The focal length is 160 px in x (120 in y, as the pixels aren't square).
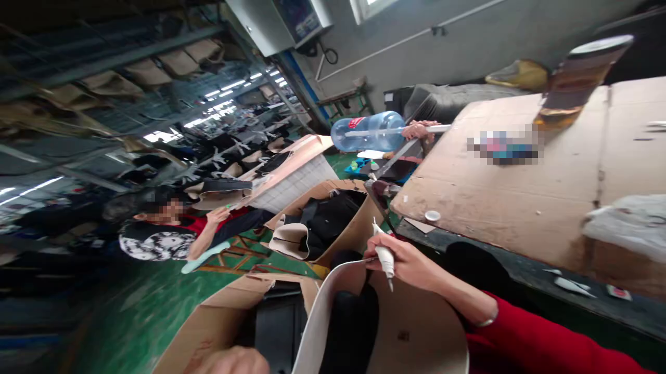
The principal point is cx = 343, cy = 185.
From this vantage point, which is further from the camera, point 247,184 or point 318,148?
point 318,148

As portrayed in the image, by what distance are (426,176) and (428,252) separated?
626mm

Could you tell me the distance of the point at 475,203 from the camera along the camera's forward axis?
377 mm

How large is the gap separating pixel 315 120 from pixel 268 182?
182.9cm

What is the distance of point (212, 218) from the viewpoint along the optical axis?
0.850 meters

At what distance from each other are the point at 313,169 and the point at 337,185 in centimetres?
27.0

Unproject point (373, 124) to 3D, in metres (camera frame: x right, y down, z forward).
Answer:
(0.143, -0.379, 0.766)

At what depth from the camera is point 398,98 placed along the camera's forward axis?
60.49 inches

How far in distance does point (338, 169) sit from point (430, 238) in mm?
1300

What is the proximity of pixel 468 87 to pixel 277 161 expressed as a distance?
144.1 cm

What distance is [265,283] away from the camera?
65.7 cm

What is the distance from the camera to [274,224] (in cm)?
113.0

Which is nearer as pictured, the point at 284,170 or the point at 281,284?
the point at 281,284

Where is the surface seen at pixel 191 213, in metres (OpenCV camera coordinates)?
(-1.372, 0.345, 1.472)

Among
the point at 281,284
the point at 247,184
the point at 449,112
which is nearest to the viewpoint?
the point at 281,284

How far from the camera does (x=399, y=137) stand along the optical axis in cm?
82.2

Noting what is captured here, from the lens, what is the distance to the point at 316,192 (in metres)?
1.218

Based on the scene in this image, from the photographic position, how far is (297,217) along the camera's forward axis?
112.5cm

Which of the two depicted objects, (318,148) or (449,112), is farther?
(318,148)

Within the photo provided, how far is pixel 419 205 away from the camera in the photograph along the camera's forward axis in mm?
428

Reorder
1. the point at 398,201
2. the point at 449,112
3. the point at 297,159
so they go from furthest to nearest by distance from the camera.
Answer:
the point at 297,159
the point at 449,112
the point at 398,201

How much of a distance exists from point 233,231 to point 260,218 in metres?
0.186

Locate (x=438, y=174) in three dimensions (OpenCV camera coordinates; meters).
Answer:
(0.278, -0.039, 0.474)
